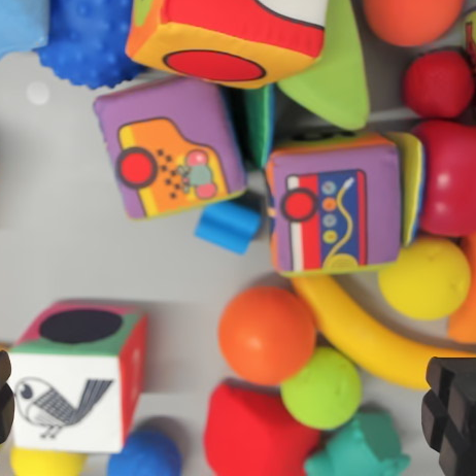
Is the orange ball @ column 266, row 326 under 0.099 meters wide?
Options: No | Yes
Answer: Yes
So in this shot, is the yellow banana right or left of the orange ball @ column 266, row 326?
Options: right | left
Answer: right
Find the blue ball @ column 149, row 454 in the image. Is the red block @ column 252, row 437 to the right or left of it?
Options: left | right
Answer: right
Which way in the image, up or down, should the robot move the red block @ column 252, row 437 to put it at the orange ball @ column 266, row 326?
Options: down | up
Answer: up
